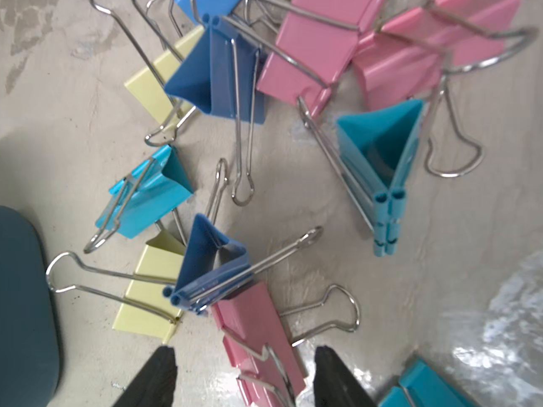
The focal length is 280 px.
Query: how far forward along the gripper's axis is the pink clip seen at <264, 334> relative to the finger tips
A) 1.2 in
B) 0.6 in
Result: A
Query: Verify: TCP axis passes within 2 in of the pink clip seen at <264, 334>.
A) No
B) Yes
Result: B
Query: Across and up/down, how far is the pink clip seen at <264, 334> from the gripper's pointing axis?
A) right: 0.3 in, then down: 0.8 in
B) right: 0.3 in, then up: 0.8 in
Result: A
